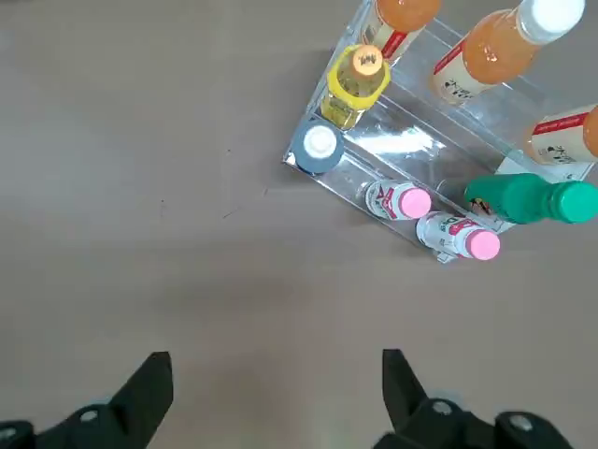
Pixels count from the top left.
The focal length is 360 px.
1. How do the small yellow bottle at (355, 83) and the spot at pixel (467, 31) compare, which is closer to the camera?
the small yellow bottle at (355, 83)
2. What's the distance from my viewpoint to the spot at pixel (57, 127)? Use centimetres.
64.7 cm
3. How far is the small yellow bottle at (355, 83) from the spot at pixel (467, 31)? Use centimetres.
39.5 cm
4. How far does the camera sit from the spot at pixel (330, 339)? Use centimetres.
69.3 cm
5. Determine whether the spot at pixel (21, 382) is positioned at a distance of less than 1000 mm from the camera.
yes
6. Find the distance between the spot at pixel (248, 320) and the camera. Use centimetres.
68.9 cm
